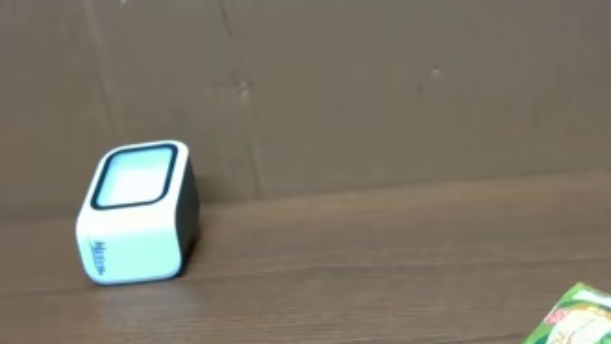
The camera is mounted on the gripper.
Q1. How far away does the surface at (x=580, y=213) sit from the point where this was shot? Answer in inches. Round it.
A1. around 20in

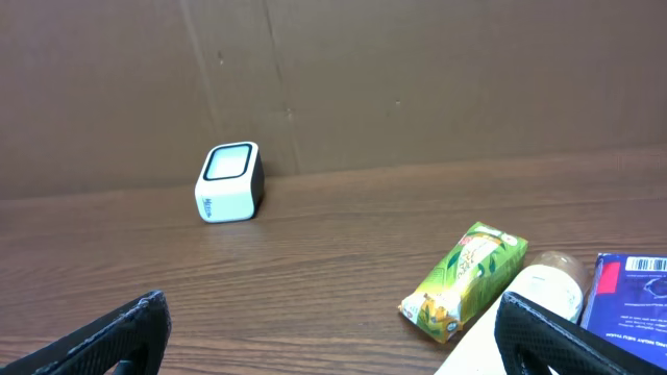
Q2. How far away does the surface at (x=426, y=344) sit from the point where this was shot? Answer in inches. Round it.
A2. around 11in

